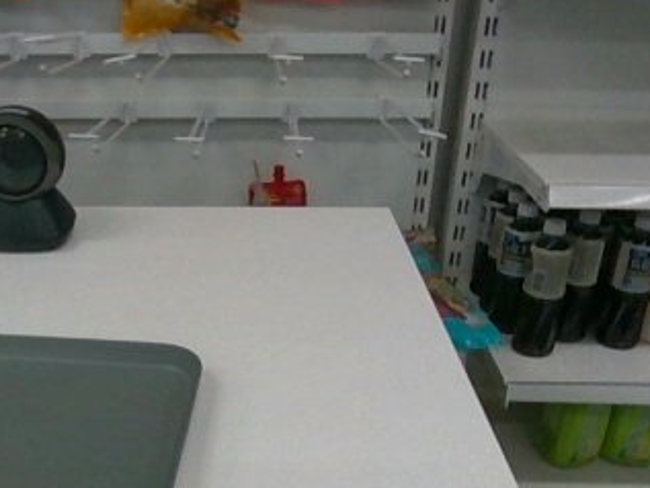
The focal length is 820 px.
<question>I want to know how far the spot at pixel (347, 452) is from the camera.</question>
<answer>52.0 cm</answer>
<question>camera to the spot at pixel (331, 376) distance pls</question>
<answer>60.8 cm</answer>
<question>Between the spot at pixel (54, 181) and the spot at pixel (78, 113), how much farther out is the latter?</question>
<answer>52.3 cm</answer>
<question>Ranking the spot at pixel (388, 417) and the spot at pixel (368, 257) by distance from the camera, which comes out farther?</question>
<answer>the spot at pixel (368, 257)</answer>
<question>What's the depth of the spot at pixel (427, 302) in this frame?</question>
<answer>73.0 cm</answer>
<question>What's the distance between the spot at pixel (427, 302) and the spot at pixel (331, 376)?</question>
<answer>15.5 cm</answer>
